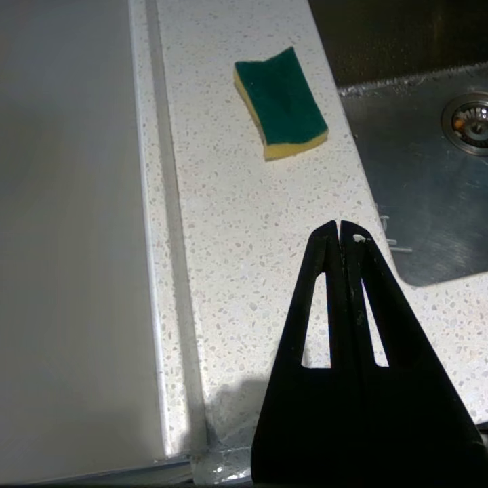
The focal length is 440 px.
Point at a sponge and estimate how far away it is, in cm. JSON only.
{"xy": [272, 85], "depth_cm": 36.9}
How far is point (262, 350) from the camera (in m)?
0.310
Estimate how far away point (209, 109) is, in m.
0.392
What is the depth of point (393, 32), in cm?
62.5
